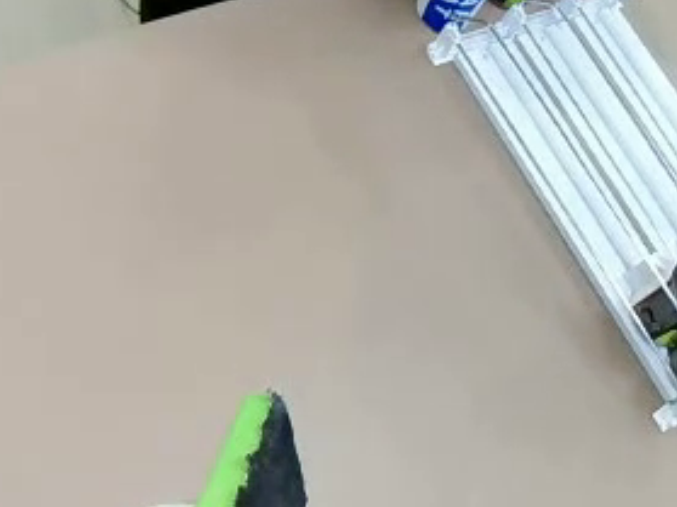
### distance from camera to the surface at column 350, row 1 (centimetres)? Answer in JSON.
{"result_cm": 73.6}

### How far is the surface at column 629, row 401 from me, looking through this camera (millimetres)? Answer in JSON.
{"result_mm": 667}

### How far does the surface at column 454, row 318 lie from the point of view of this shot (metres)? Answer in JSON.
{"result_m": 0.651}

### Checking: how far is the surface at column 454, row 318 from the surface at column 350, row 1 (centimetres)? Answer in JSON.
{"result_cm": 28.9}

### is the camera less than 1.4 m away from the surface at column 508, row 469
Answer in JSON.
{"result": true}

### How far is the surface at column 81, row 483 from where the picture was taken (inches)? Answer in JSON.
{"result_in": 21.0}

